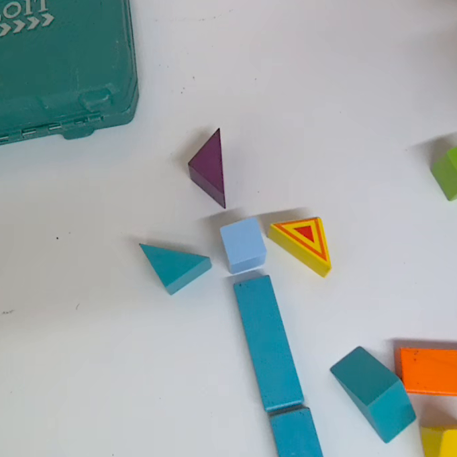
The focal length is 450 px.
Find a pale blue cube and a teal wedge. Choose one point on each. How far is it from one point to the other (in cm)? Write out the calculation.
Pale blue cube: pixel (242, 244), depth ≈ 34.2 cm
Teal wedge: pixel (176, 267), depth ≈ 34.5 cm
Difference across the image ≈ 5.3 cm
Depth difference = 34.5 - 34.2 = 0.3 cm
Total distance = √(difference across the image² + depth difference²) = √(5.3² + 0.3²) = 5.3 cm
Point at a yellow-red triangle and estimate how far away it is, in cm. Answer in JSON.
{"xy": [307, 238], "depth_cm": 33.9}
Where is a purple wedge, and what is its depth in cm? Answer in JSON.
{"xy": [209, 166], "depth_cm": 36.7}
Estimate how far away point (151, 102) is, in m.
0.428
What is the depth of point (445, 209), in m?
0.359
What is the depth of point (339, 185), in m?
0.377
